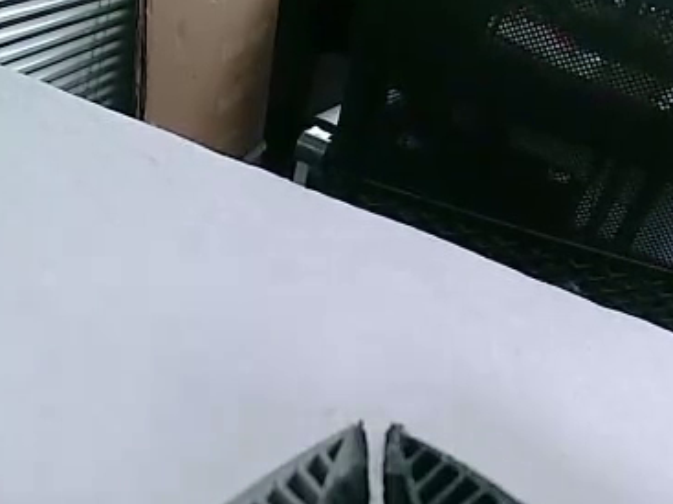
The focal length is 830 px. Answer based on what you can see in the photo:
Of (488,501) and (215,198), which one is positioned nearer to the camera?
(488,501)

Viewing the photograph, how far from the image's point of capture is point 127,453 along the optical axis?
25.3 cm

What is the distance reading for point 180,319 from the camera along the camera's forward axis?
312 mm

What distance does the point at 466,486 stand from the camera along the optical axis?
11.7 centimetres

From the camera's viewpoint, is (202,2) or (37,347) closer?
(37,347)

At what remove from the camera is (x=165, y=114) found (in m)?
1.055

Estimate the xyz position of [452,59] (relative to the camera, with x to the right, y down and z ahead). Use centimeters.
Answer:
(8.4, -13.9, 59.9)

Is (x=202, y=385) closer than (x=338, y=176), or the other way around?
(x=202, y=385)

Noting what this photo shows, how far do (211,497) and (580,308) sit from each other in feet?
0.741

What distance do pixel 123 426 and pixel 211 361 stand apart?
0.043 m

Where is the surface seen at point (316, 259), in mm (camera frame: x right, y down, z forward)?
(-9, 3, 371)

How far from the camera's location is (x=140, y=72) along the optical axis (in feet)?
3.210

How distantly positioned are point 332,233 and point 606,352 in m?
0.140

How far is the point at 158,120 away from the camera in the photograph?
3.413 ft

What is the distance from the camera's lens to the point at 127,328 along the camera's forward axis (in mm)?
299

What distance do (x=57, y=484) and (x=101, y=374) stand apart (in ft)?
0.155

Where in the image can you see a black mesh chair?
[655,85]

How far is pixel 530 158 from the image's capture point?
0.607m
